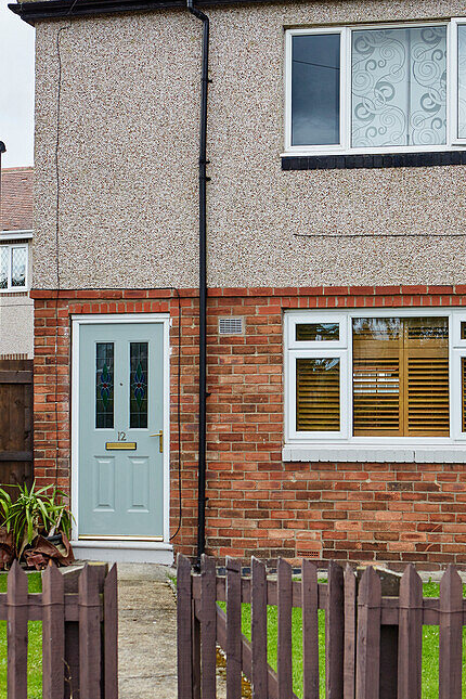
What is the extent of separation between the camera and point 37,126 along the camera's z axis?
10652 millimetres

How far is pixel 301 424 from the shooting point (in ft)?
32.7

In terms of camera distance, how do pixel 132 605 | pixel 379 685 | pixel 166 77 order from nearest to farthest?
pixel 379 685
pixel 132 605
pixel 166 77

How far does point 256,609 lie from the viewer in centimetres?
440

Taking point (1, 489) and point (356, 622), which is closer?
point (356, 622)

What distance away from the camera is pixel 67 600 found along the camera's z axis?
4.23 metres

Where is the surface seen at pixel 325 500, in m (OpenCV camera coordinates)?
(0.87, 1.42, 9.80)

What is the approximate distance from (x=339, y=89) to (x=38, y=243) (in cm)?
334

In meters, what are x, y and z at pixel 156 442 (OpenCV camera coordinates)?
(-0.75, 0.92, 10.28)

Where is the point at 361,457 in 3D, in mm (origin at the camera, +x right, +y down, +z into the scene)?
(1202, 1014, 9709)

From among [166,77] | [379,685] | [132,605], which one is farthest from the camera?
[166,77]

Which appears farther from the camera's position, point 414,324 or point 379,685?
point 414,324

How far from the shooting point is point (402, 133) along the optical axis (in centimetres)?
989

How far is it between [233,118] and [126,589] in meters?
4.55

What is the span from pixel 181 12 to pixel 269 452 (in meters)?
4.41

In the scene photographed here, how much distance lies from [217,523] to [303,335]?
1995mm

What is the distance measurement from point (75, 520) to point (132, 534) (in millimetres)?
608

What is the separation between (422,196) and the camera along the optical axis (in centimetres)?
970

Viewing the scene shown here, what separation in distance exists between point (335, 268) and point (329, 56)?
2.10 meters

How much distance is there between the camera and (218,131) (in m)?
10.1

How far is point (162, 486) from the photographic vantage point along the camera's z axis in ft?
33.6

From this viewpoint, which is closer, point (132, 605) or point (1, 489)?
point (132, 605)

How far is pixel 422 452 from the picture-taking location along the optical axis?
9.57m
